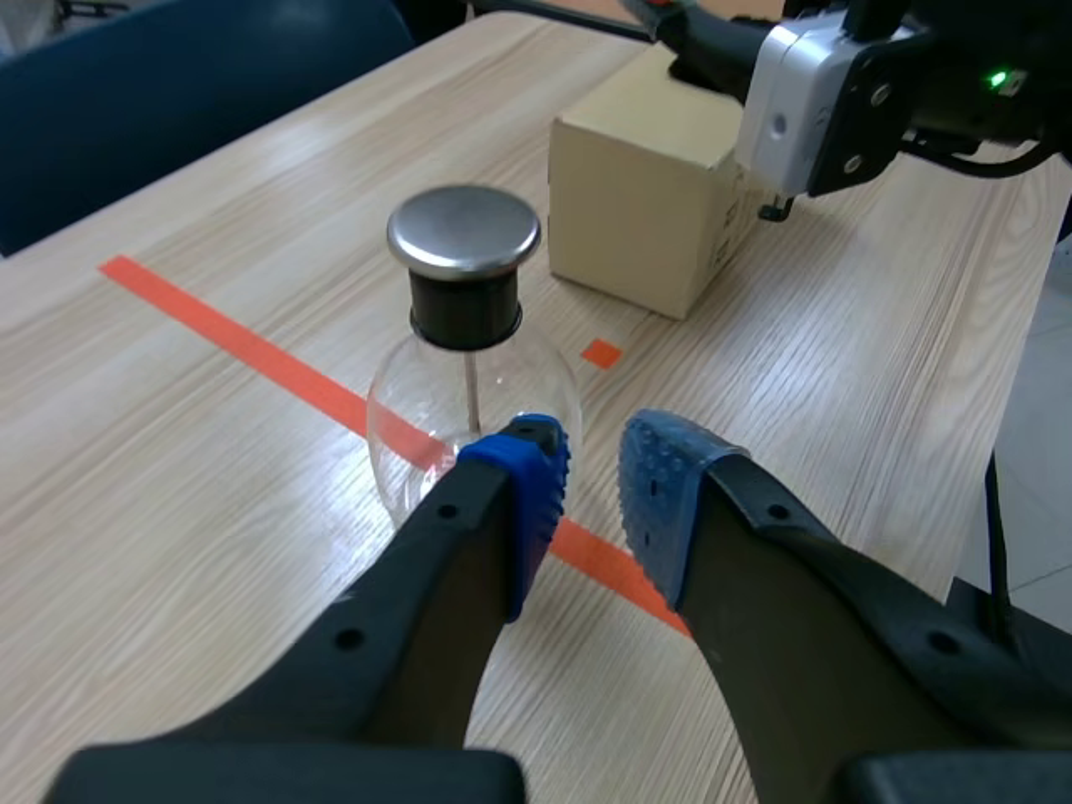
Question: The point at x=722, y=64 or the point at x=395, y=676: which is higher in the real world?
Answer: point at x=395, y=676

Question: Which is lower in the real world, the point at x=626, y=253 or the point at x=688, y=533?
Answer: point at x=626, y=253

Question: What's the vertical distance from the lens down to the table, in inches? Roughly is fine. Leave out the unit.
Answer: 11

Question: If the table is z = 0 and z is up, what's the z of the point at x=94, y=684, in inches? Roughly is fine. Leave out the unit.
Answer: 0

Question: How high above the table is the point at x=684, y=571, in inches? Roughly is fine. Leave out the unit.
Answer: 7

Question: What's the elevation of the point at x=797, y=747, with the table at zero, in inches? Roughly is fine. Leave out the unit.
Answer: 7

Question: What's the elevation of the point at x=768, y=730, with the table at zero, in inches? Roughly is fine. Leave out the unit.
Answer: 7

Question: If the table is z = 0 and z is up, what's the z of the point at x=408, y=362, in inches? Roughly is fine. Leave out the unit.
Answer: 4

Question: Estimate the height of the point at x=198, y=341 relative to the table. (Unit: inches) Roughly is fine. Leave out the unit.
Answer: 0

